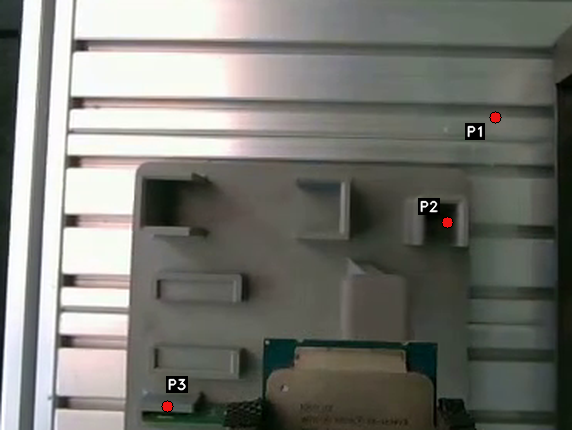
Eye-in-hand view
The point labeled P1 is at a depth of 397 millimeters.
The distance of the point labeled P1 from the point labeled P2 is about 81 millimeters.
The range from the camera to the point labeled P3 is 377 millimeters.
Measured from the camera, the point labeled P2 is 378 millimeters away.
